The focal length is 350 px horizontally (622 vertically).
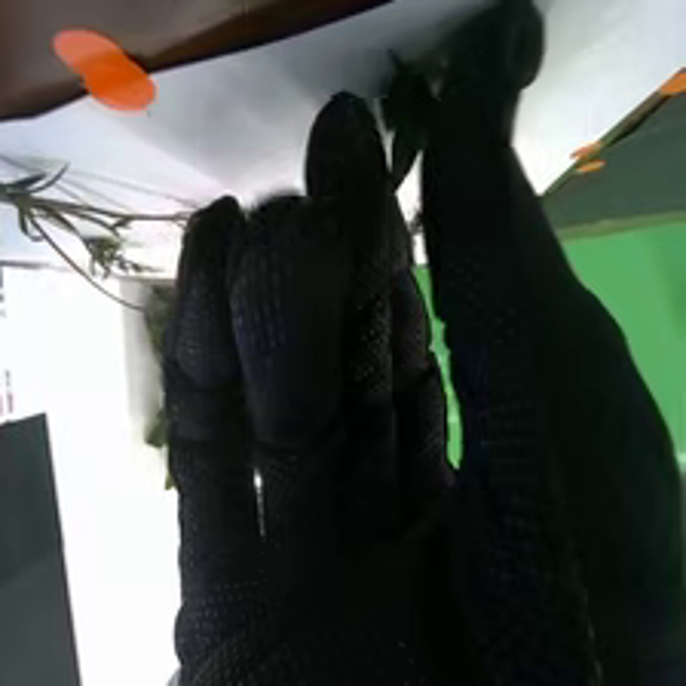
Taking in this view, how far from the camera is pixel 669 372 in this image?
1105mm

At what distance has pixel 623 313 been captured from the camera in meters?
1.14

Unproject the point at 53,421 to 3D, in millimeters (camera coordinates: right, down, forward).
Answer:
(-2375, 368, 2781)

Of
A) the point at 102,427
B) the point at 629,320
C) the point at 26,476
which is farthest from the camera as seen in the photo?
the point at 102,427

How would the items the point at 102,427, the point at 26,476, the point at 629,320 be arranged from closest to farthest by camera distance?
the point at 26,476
the point at 629,320
the point at 102,427

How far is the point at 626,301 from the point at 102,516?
345.0 centimetres

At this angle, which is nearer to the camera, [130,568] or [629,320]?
[629,320]

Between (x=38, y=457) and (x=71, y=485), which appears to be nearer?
(x=38, y=457)

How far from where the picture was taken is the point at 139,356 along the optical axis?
2853mm

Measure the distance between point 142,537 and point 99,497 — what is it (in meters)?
0.38

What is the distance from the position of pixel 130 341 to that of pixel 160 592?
4.062ft

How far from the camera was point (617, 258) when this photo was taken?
3.729 feet

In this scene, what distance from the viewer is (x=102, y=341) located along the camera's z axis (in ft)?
9.03

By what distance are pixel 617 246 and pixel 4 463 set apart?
5.307 ft

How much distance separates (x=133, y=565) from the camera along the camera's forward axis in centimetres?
276.3

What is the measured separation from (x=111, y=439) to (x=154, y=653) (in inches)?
42.36

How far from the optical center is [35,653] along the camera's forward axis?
24.37 inches

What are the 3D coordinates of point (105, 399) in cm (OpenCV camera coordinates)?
(-193.4, 26.8, 275.8)

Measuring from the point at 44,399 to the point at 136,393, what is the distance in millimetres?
730

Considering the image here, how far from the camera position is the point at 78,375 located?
2765 millimetres

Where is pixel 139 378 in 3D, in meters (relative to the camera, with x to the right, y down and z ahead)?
(-1.714, 0.176, 2.847)

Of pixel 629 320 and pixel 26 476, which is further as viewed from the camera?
pixel 629 320

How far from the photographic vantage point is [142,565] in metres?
2.83
